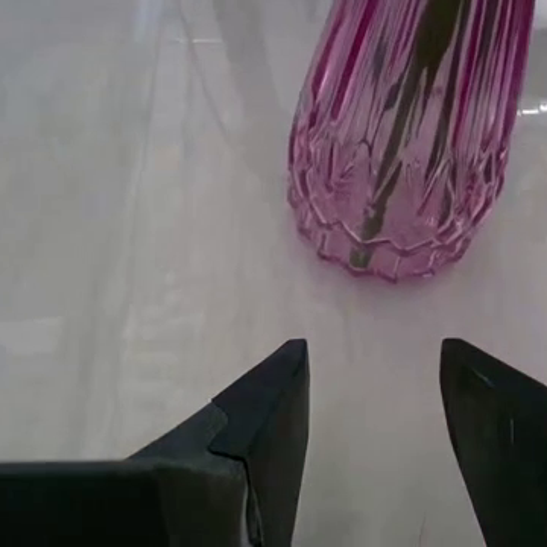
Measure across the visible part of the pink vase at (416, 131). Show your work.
Real span: about 5.9 cm
Edges: (299, 109), (506, 149)
Span in the image = sqrt((506 - 299)^2 + (149 - 109)^2) = 211 px
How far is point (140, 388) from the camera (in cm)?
14.4
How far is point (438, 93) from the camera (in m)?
0.121
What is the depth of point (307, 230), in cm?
16.4
